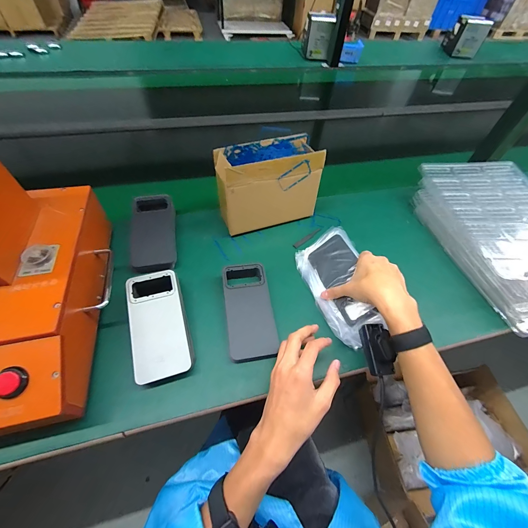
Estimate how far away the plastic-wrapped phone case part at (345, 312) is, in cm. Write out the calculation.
Edges: (306, 247), (361, 348)
Actual span ≈ 19.7 cm
Span in the image = √((361 - 306)² + (348 - 247)²) = 115 px
Focal length ≈ 260 px
Distance = focal length · actual span / span in the image = 260 · 19.7 / 115 = 44.5 cm
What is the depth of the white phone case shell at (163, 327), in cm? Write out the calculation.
Edges: (145, 274), (165, 379)
Actual span ≈ 15.8 cm
Span in the image = √((165 - 145)² + (379 - 274)²) = 107 px
Distance = focal length · actual span / span in the image = 260 · 15.8 / 107 = 38.4 cm
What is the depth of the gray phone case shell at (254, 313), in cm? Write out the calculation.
Edges: (246, 264), (255, 360)
Actual span ≈ 15.6 cm
Span in the image = √((255 - 246)² + (360 - 264)²) = 96 px
Distance = focal length · actual span / span in the image = 260 · 15.6 / 96 = 42.2 cm
